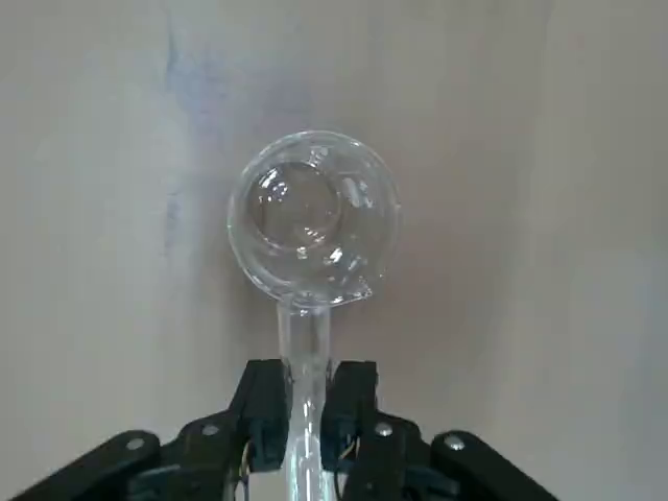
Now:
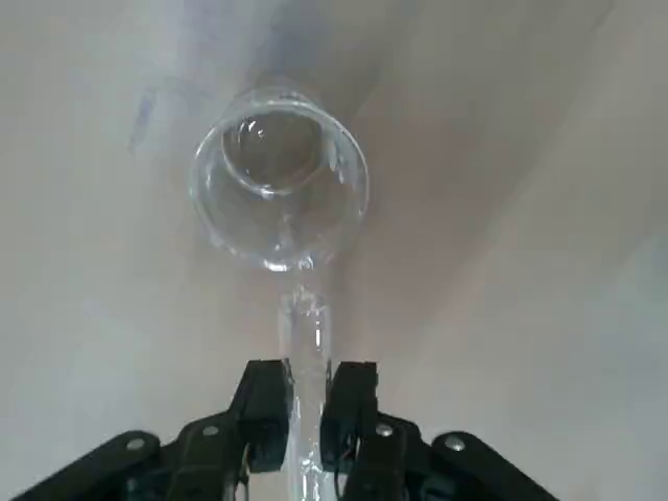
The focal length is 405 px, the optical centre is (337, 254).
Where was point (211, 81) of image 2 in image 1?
[225, 169]
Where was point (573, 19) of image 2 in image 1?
[523, 16]
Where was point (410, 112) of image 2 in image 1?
[410, 139]
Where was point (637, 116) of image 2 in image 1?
[621, 75]
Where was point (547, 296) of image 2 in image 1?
[617, 276]
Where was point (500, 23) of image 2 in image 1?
[461, 40]
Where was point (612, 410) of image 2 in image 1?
out of view
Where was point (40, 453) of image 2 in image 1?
out of view
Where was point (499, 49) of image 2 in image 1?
[469, 61]
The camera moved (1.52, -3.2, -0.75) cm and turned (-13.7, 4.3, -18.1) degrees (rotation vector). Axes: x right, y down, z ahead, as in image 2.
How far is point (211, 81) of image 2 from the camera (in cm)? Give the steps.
In image 1: (225, 169)
Lens distortion: small
Corrected for the turn = (225, 169) rotated by (13.7, -4.3, 18.1) degrees = (232, 18)
Disparity in y = 18 − 81 = -63 px
Pixels from centre = 18 − 254 = -236 px
Depth = (focal length × move down − pixels from centre × move ahead) / disparity = (405 × (-3.2) − (-236) × (-0.75)) / (-63) = (-1296 − 177) / (-63) = -1473 / (-63) = 23.4 cm
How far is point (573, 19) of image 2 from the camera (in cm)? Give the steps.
In image 1: (523, 16)
Lens distortion: small
Corrected for the turn = (523, 16) rotated by (13.7, -4.3, 18.1) degrees = (603, -42)
Disparity in y = -42 − 19 = -61 px
Pixels from centre = -42 − 254 = -296 px
Depth = (focal length × move down − pixels from centre × move ahead) / disparity = (405 × (-3.2) − (-296) × (-0.75)) / (-61) = (-1296 − 222) / (-61) = -1518 / (-61) = 24.9 cm
